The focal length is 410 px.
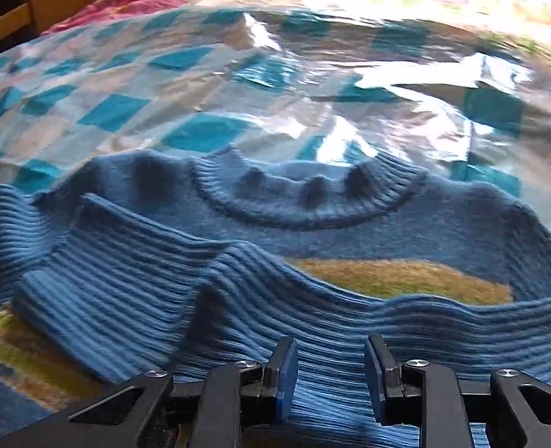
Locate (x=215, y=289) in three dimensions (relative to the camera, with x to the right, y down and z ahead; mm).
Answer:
(-29, 31, 194)

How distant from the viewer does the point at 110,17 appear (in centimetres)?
66.7

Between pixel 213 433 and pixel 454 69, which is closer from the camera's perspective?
pixel 213 433

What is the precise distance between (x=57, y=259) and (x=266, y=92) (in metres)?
0.238

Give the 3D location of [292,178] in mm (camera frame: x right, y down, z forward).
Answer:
(11, -30, 266)

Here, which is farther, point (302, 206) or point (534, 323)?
point (302, 206)

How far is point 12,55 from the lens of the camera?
23.44 inches

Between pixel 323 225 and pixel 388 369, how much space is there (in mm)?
145

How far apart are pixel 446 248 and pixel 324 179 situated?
0.281 feet

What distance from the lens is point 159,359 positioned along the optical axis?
0.183 metres

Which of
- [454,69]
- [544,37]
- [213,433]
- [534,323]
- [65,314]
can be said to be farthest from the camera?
[544,37]

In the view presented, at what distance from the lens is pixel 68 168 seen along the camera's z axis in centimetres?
30.4

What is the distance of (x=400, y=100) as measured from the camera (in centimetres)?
33.7

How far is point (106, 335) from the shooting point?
0.655ft

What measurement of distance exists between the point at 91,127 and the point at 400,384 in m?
0.351

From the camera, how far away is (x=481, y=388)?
0.256ft

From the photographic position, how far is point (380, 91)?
352mm

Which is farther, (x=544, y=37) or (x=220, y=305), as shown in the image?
(x=544, y=37)

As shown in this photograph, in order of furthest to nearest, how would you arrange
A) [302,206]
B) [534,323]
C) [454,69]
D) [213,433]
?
[454,69]
[302,206]
[534,323]
[213,433]

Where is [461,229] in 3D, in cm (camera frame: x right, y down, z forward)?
(10.4, 0.2, 21.6)

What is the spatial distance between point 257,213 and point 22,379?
17.1 centimetres

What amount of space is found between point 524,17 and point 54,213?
0.751 metres

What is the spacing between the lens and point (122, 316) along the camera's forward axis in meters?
0.207
